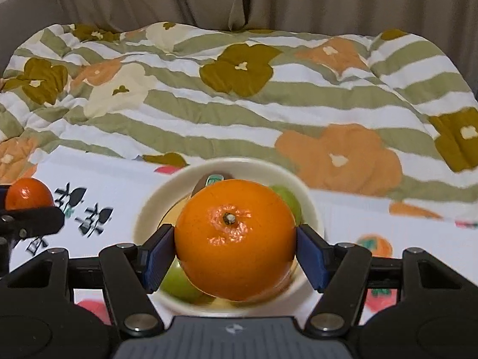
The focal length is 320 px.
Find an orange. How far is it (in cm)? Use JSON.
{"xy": [233, 234], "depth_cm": 11.9}
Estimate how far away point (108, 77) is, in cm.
104.2
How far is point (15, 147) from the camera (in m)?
0.845
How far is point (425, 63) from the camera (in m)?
0.811
